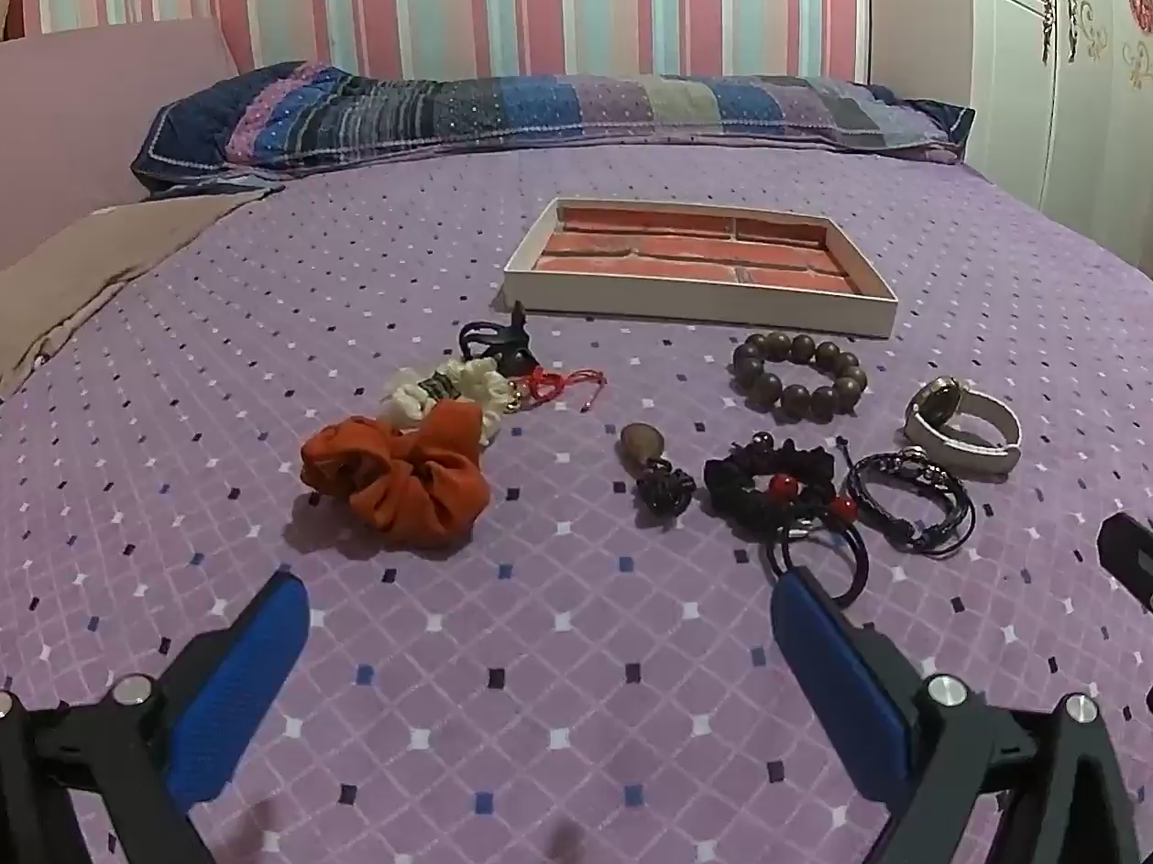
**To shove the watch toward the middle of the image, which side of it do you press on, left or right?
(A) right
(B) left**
A

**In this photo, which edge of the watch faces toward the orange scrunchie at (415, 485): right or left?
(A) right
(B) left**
B

